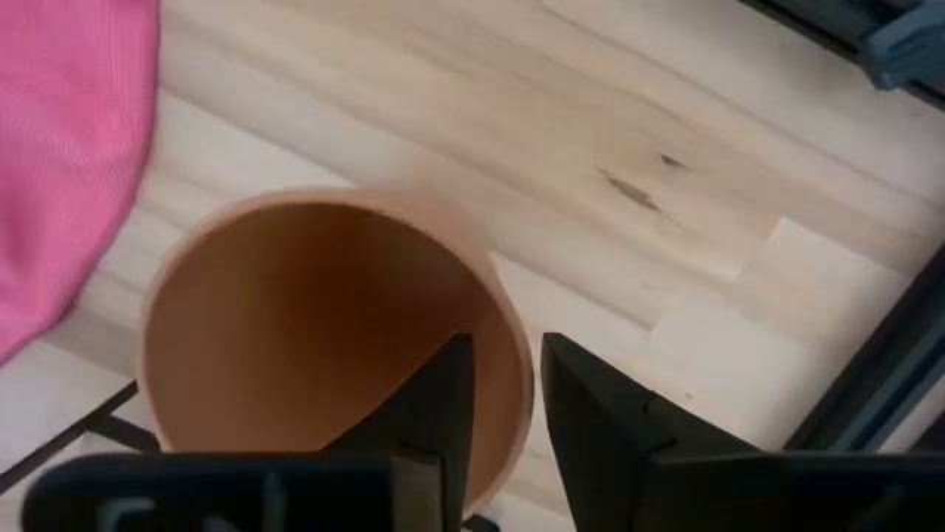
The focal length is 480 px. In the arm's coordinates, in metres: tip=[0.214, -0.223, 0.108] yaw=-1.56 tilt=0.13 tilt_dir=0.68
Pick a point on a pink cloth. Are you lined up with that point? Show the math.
Pink cloth: at (77, 43)
Going straight down, the gripper lands at: (513, 247)
Error right in the picture ≈ -0.177 m
Error up in the picture ≈ 0.086 m
Picture right, in the arm's axes = (cos(yaw), sin(yaw)) = (cos(-1.56), sin(-1.56)) = (0.011, -1.000)
Picture up, in the arm's axes = (-sin(yaw), cos(yaw)) = (1.000, 0.011)
Move = error right × picture right + error up × picture up = -0.177 × (0.011, -1.000) + 0.086 × (1.000, 0.011) = (0.084, 0.178) m
New position = tip + move = (0.214, -0.223) + (0.084, 0.178) = (0.298, -0.045) m
Distance to move = √(0.084² + 0.178²) = 0.197 m
Lined up (within 0.02 m)? 0.197 ≥ 0.02, so no
